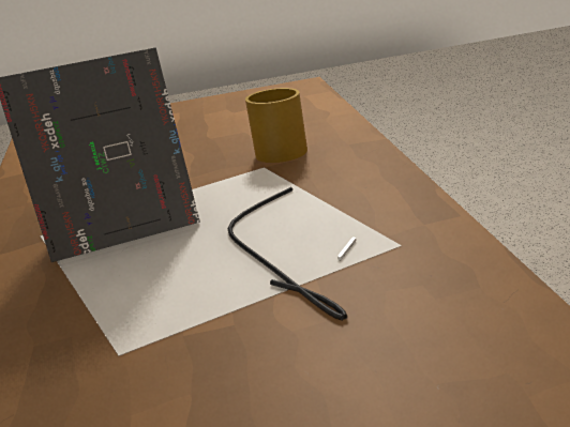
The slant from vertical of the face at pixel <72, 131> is 11°.
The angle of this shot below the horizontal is 23°.
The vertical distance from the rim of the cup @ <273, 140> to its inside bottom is 7.5 cm.
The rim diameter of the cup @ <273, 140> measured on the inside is 6.1 cm.
